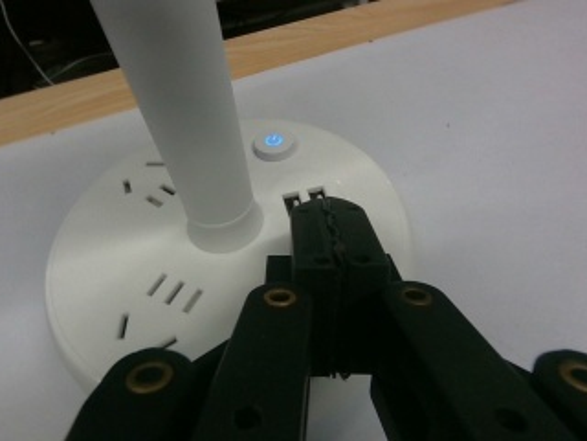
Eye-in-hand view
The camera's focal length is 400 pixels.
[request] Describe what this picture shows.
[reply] A black gripper reaches over a round white base that has power sockets, a glowing blue power button and an upright white column, all on a pale tabletop.
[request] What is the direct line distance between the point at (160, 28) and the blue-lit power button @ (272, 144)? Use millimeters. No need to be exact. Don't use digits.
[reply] seventy-eight millimetres
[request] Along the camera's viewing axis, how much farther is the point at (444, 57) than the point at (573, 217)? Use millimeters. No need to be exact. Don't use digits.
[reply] eighty millimetres
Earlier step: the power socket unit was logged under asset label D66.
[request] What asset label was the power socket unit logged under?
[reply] It was logged under asset label D66.
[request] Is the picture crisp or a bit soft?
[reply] The picture is a bit soft and grainy.
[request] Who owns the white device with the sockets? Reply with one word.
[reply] Unknown
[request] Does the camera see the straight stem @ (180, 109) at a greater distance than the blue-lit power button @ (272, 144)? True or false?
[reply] false
